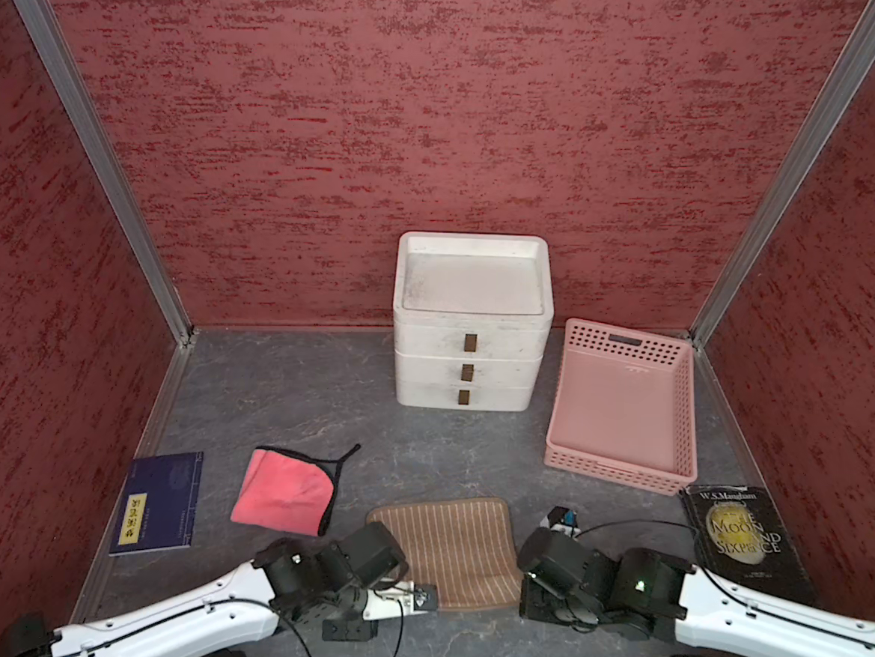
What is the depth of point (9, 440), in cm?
74.4
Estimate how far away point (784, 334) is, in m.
0.998
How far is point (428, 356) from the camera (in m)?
0.977
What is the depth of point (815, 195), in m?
0.926
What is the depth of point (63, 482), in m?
0.860
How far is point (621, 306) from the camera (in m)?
1.216
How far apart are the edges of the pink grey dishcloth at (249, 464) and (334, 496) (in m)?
0.169
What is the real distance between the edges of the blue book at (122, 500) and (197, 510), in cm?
13.4
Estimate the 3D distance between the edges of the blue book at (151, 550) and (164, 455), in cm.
17.7
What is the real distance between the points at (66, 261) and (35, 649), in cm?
64.5
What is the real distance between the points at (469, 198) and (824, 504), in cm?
80.3
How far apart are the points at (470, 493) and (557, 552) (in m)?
0.406
